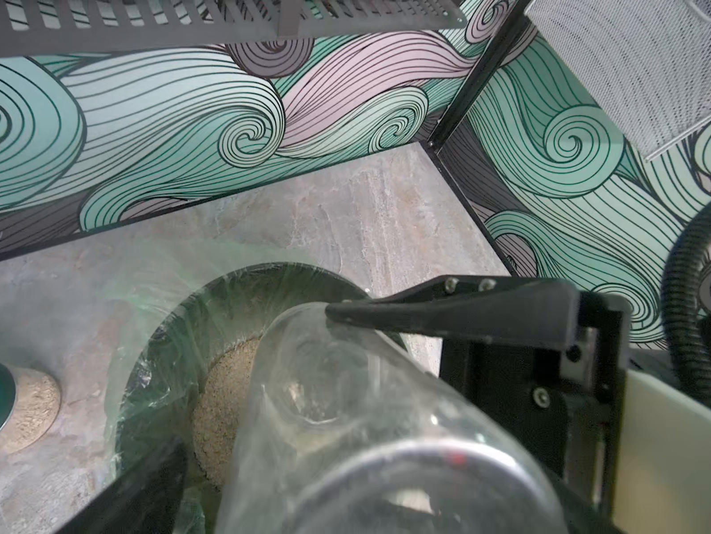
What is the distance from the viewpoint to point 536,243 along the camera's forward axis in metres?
0.679

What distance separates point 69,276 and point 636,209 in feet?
2.892

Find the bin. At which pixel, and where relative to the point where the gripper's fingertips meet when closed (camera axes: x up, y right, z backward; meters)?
(189, 319), offset (0.017, -0.112, -0.111)

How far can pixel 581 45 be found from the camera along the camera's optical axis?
450 millimetres

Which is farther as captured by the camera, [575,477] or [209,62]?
[209,62]

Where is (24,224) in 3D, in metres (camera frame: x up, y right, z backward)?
(0.056, -0.456, -0.378)

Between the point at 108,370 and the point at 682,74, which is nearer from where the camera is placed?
the point at 108,370

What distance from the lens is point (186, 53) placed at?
0.336 metres

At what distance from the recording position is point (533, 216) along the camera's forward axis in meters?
0.665

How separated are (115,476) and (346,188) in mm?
529

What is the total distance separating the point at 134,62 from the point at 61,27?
20.2 cm

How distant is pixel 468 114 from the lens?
2.276 feet

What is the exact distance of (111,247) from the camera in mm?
420

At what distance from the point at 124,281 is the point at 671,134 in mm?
756

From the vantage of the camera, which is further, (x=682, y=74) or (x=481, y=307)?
(x=682, y=74)

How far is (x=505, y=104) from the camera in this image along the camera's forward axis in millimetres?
630

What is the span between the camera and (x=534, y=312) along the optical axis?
0.328 feet

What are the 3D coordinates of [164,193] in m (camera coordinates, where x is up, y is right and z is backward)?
(0.112, -0.315, -0.470)

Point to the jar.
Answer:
[364, 417]
